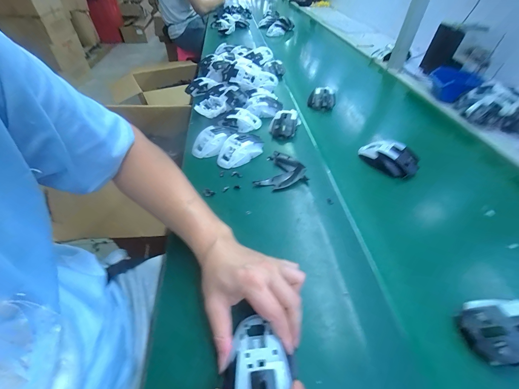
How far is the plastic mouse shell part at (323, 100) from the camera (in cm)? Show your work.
Endpoints: (307, 99), (335, 99)
True span ≈ 8.2 cm
Apparent span = 335 − 307 = 28 px
Focal length ≈ 230 px
Distance = focal length × true span / apparent span = 230 × 8.2 / 28 = 67.4 cm
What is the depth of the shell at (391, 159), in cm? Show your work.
Endpoints: (362, 146), (414, 175)
True span ≈ 12.5 cm
Apparent span = √((414 − 362)² + (175 − 146)²) = 60 px
Distance = focal length × true span / apparent span = 230 × 12.5 / 60 = 47.9 cm
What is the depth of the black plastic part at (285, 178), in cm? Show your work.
Endpoints: (254, 181), (307, 181)
True span ≈ 10.5 cm
Apparent span = 307 − 254 = 53 px
Distance = focal length × true span / apparent span = 230 × 10.5 / 53 = 45.6 cm
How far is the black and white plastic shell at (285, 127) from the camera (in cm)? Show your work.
Endpoints: (270, 124), (300, 124)
True span ≈ 7.5 cm
Apparent span = 300 − 270 = 30 px
Distance = focal length × true span / apparent span = 230 × 7.5 / 30 = 57.5 cm
